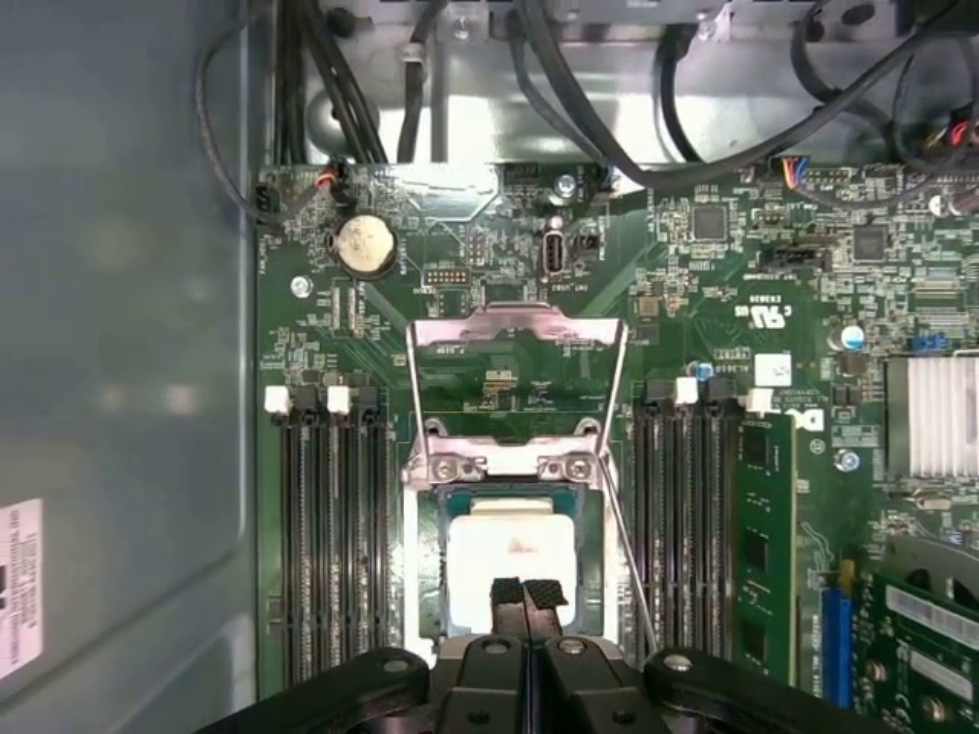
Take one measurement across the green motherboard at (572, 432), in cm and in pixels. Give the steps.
True size ≈ 22.4 cm
Edge pixels: (258, 427), (886, 437)
Apparent size = √((886 − 258)² + (437 − 427)²) = 628 px
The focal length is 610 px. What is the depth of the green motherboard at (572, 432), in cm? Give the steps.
Distance from the camera = focal length × true size / apparent size = 610 × 22.4 / 628 = 21.8 cm
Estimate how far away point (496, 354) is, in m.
0.216
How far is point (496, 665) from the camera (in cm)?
10.6
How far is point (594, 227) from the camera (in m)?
0.217
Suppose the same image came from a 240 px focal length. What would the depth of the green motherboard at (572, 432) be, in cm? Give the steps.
Distance from the camera = focal length × true size / apparent size = 240 × 22.4 / 628 = 8.6 cm
